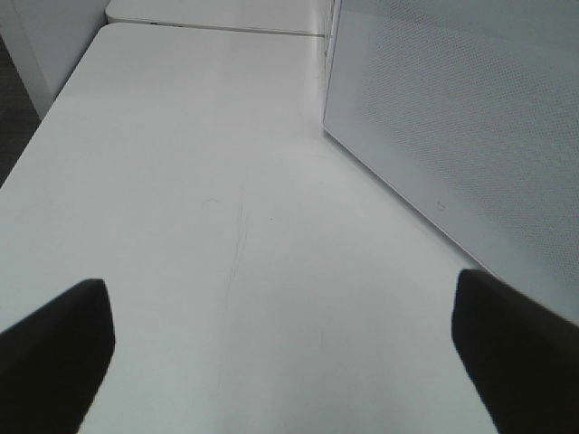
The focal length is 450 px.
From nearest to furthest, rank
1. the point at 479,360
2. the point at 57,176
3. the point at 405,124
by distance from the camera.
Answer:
the point at 479,360, the point at 405,124, the point at 57,176

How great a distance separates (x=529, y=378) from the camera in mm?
90

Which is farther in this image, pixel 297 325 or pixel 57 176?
pixel 57 176

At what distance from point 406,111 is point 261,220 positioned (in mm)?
178

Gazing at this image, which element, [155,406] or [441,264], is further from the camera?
[441,264]

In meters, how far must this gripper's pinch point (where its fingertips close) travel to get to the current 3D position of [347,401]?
0.262

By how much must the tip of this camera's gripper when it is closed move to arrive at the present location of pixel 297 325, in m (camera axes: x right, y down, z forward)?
(0.008, 0.078, 0.264)

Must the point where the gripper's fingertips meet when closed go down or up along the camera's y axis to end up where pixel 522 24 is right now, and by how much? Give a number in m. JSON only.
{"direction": "up", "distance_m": 0.146}

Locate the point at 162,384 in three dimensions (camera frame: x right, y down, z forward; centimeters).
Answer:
(-9.7, 14.5, 34.7)

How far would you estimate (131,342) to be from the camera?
1.209 feet

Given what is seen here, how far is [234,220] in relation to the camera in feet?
1.502

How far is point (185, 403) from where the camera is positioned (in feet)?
1.112

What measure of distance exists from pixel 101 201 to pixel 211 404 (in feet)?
0.789

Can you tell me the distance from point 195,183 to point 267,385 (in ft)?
0.750

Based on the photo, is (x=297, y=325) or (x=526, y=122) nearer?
(x=526, y=122)

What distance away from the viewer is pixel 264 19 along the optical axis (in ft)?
2.413

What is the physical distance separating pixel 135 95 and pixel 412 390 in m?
0.473

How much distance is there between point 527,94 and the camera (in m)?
0.315

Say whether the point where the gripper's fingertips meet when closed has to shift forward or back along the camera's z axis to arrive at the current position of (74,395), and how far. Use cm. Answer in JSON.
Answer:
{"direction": "back", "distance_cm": 2.0}

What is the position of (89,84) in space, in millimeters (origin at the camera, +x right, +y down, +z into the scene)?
(-263, -149, 597)

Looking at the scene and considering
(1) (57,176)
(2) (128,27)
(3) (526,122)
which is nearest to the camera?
(3) (526,122)

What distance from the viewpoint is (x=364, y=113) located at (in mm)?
471

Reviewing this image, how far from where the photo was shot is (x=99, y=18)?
69.2cm

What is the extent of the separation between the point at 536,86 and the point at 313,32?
0.467 meters

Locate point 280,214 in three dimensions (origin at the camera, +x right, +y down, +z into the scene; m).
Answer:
(-0.008, 0.018, 0.465)

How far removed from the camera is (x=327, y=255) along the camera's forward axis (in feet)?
1.426

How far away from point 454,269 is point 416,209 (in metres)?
0.074
